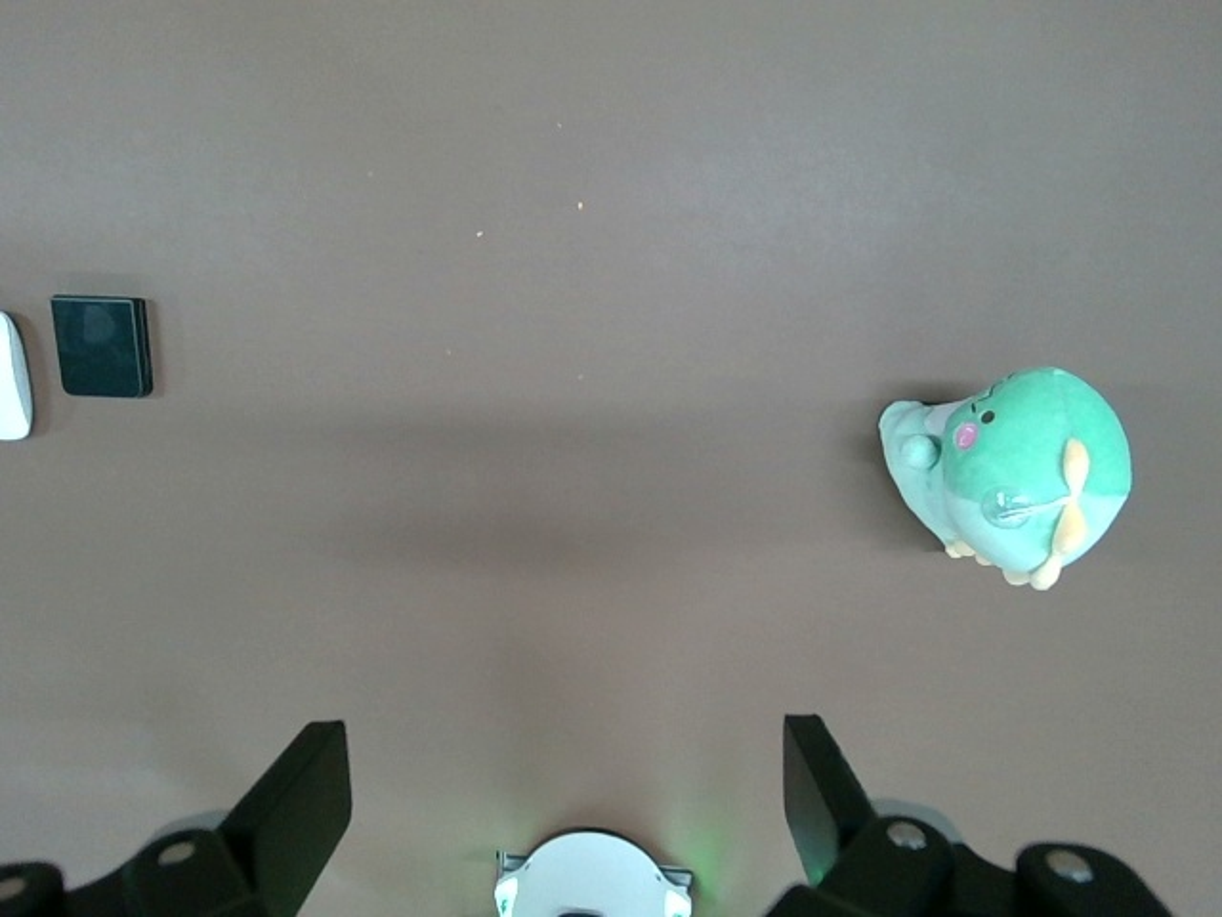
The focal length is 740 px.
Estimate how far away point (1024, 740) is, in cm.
64.6
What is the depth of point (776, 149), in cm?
55.5
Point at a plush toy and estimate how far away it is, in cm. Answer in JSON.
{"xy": [1016, 472], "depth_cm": 42.4}
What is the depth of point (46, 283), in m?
0.62
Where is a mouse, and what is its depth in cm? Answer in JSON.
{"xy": [14, 377], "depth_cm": 62.3}
